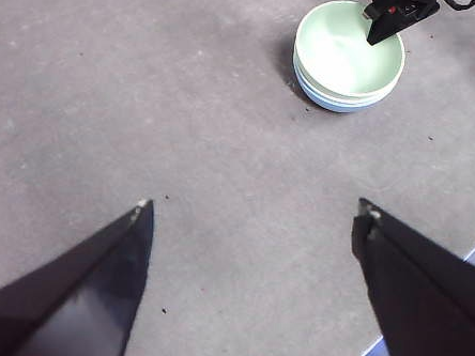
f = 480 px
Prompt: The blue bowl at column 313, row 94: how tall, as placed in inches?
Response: 1.8 inches.

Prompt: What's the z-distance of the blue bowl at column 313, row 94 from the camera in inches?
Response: 24.1 inches.

